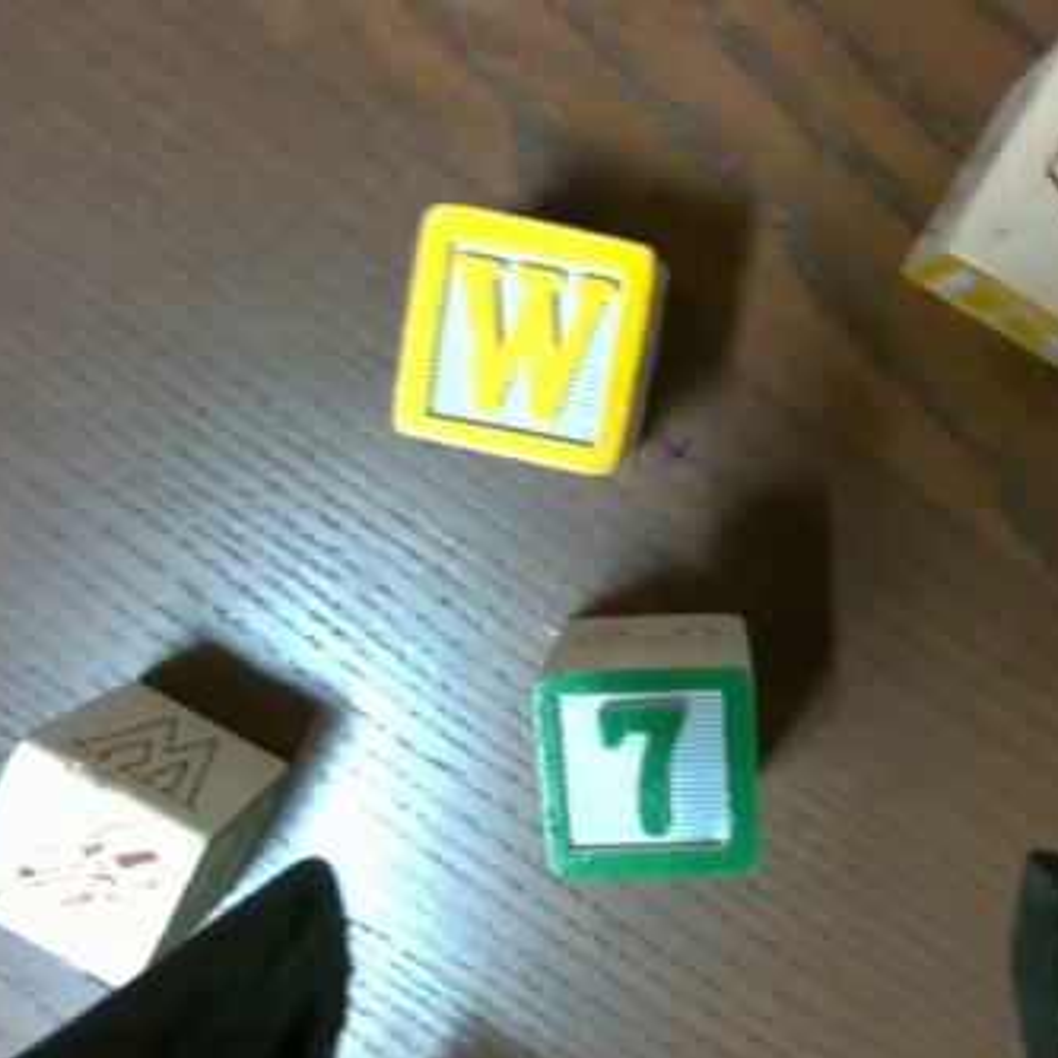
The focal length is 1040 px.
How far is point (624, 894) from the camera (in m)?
0.176
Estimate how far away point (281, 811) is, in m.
0.177
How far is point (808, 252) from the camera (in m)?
0.155
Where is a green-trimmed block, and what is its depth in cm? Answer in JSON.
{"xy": [646, 687], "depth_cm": 13.4}
